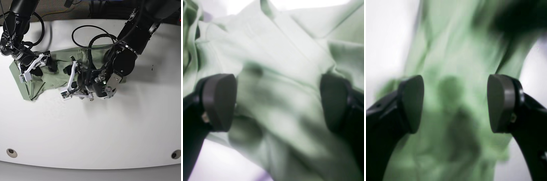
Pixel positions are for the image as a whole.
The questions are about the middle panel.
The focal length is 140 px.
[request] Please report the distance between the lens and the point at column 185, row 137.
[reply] 2.6 inches.
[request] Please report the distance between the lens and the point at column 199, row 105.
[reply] 2.8 inches.
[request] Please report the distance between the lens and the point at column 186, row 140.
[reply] 2.6 inches.
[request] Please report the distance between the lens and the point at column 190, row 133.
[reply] 2.7 inches.
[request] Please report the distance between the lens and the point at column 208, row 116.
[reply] 3.0 inches.
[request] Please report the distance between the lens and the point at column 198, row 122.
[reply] 2.9 inches.
